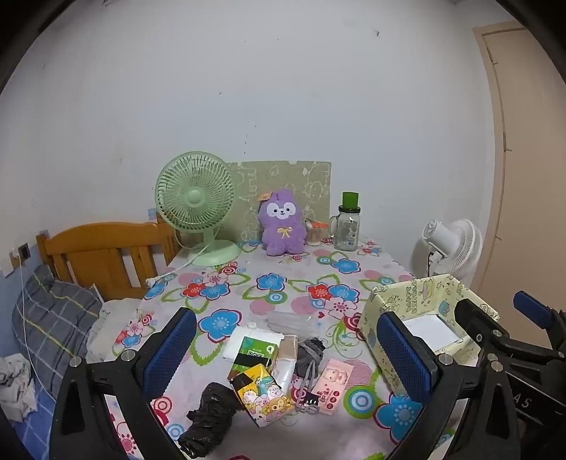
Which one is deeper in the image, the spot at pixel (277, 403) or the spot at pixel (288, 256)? The spot at pixel (288, 256)
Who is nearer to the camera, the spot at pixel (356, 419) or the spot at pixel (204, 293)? The spot at pixel (356, 419)
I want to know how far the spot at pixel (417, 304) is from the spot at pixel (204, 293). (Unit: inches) 17.9 inches
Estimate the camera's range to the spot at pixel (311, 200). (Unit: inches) 30.4 inches
